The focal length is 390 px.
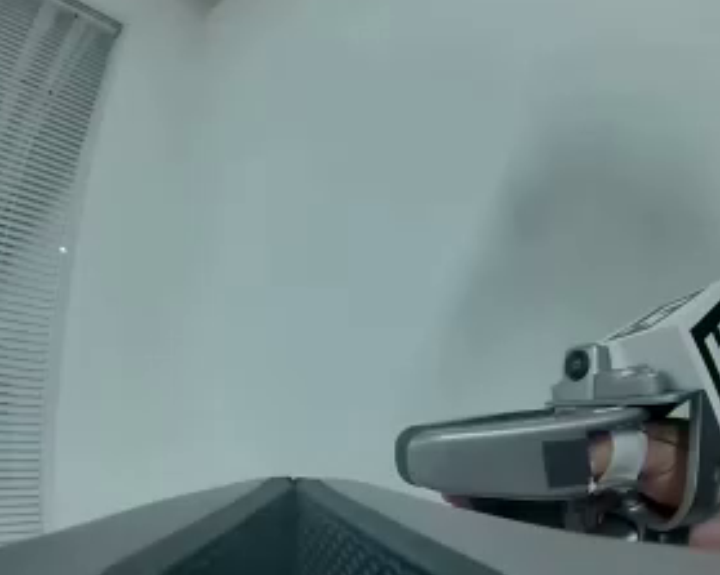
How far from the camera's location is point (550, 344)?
51.8cm

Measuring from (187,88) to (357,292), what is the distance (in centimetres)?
118.3

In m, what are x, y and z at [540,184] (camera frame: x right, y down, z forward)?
(0.277, -0.156, 0.569)

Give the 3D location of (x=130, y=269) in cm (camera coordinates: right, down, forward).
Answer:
(-69.6, -5.6, 105.7)

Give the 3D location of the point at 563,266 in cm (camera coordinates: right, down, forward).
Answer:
(28.8, -2.9, 52.9)

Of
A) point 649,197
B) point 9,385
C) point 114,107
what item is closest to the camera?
point 649,197

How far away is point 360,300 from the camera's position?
70.1 cm

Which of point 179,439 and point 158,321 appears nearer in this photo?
point 179,439

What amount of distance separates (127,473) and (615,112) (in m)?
1.40

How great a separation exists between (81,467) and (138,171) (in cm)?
93.2

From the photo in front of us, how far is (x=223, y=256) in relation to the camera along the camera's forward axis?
3.120 ft

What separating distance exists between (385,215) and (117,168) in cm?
91.5

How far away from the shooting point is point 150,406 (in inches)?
41.06

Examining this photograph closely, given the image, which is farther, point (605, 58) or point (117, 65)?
point (117, 65)

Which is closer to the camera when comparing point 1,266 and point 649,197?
point 649,197

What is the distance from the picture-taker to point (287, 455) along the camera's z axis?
0.71 metres

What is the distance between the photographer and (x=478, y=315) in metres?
0.58

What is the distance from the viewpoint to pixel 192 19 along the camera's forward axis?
1365 millimetres

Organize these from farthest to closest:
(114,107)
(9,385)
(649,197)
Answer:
(114,107), (9,385), (649,197)

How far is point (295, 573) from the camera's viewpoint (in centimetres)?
9.6

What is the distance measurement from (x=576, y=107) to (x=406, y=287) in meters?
0.40

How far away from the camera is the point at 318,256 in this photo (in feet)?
2.54

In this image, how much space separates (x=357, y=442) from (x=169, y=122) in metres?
1.25
